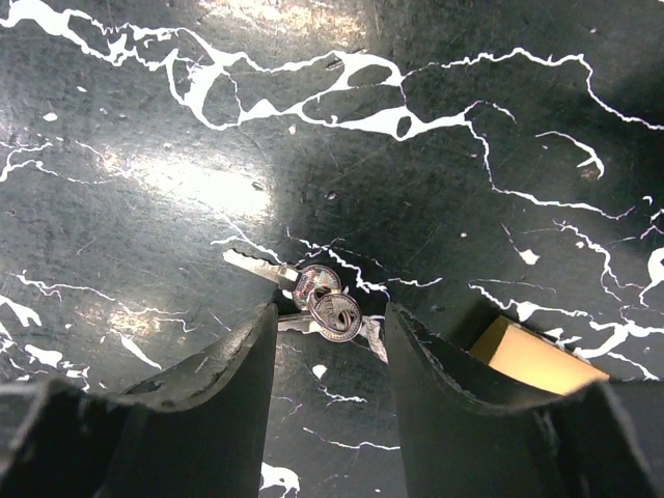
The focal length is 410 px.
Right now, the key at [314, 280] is 1.1 centimetres from the gripper tips.
